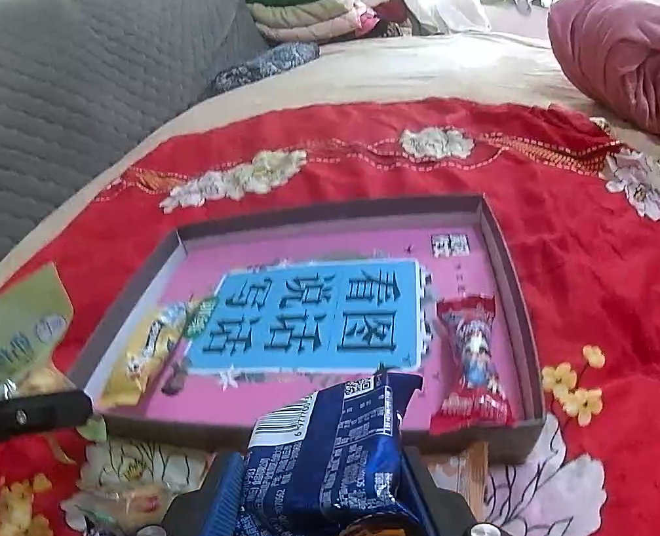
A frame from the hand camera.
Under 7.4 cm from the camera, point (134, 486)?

No.

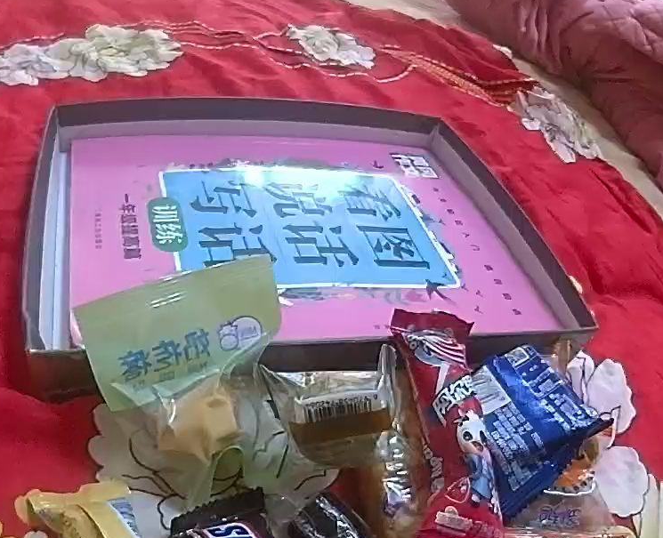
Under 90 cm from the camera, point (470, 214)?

Yes.

